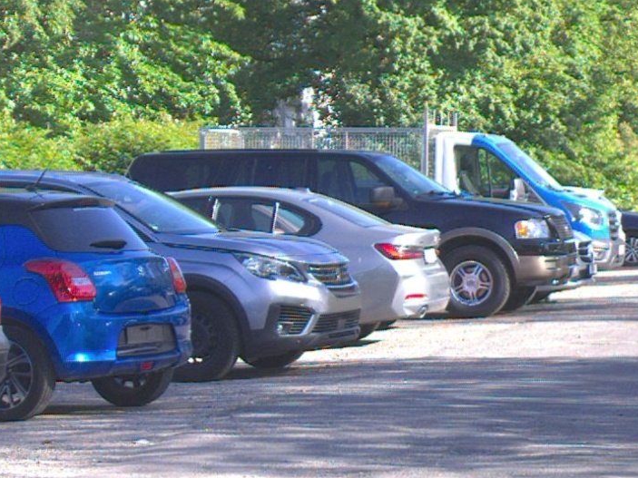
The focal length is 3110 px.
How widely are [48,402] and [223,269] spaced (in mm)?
4185

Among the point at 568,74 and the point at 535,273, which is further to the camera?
the point at 568,74

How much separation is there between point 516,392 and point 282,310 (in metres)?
3.09

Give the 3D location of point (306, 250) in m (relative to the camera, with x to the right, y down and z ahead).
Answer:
(-0.09, 0.09, 23.73)

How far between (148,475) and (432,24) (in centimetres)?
5987

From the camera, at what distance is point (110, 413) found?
65.0 ft

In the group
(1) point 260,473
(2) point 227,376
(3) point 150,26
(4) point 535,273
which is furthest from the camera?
(3) point 150,26

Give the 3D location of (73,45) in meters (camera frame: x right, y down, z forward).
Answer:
(-5.66, -4.43, 71.72)

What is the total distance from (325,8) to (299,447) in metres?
62.5

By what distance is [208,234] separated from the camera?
23686 millimetres

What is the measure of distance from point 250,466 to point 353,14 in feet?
202

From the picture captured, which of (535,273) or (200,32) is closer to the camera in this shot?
(535,273)

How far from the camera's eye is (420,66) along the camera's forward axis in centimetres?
7614

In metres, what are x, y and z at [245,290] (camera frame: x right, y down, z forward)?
(-0.56, 0.39, 23.43)

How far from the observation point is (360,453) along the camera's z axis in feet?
55.6

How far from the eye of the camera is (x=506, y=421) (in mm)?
18660

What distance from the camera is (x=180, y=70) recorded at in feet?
239

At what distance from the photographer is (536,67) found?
79669 mm

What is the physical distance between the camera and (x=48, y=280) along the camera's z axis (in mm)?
19587

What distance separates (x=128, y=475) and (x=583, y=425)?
3.42 meters

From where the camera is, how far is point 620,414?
19.1m

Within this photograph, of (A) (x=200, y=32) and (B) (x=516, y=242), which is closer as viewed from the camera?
(B) (x=516, y=242)

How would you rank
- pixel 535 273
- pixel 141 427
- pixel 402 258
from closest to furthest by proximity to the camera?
pixel 141 427 < pixel 402 258 < pixel 535 273
